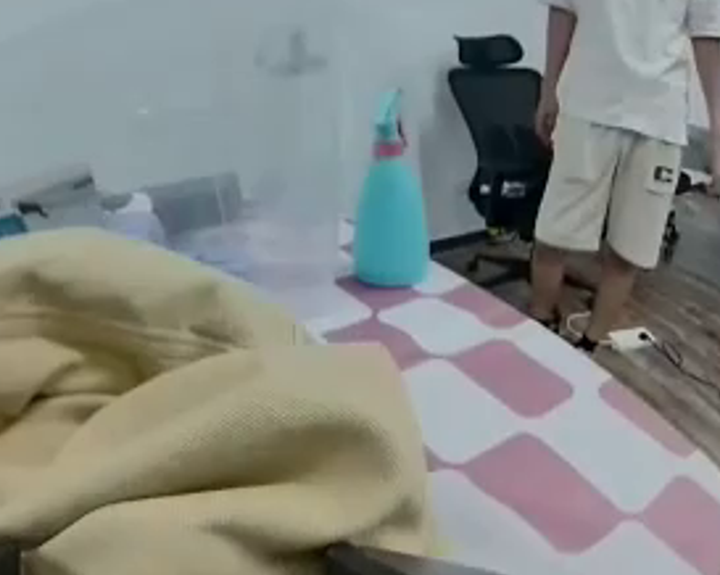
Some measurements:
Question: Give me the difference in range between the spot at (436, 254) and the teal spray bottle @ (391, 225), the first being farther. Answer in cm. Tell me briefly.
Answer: 191.0 cm, approximately.

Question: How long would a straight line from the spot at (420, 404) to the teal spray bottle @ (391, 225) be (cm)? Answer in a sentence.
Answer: It's about 19.9 cm.

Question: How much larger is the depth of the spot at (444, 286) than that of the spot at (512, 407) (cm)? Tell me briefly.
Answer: Looks like 16.0 cm.

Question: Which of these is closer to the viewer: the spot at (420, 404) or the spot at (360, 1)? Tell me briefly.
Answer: the spot at (420, 404)

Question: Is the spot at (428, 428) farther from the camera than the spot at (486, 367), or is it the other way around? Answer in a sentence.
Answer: The spot at (486, 367) is farther.

